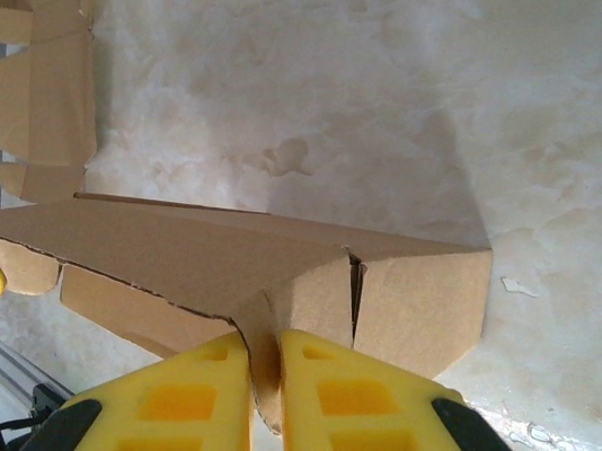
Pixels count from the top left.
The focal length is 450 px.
the box at (186,247) offset from the fingertips along pointing direction:
36mm
required lateral move for the box at (186,247):
left
vertical TCP jog to the box at (186,247) in wrist frame:
up 3mm
